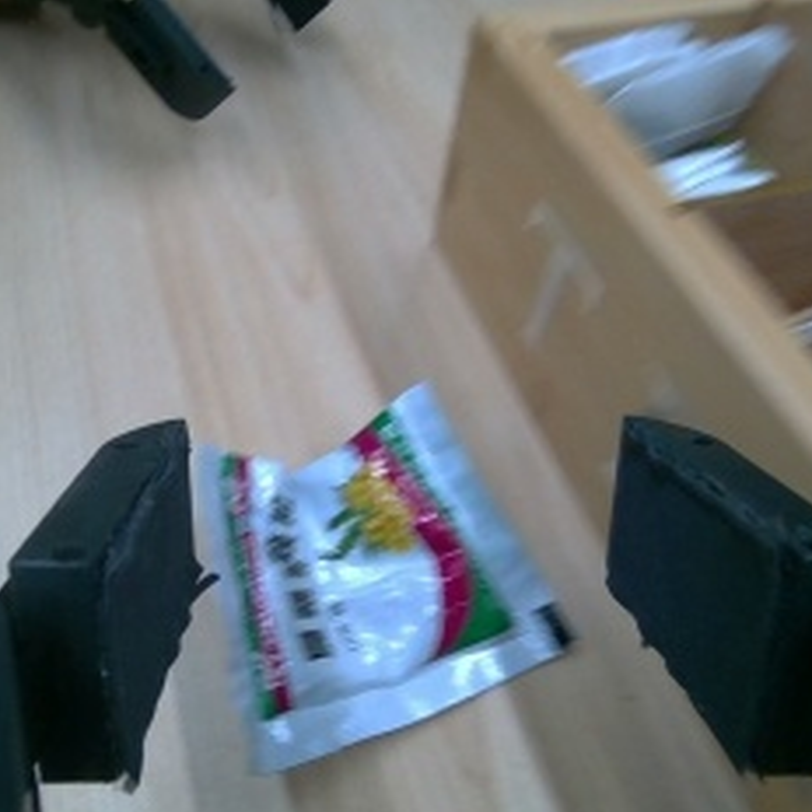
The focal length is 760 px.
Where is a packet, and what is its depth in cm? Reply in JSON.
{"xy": [386, 603], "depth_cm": 17.0}
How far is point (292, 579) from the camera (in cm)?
16.6
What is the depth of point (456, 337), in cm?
22.6
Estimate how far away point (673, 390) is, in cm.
14.9
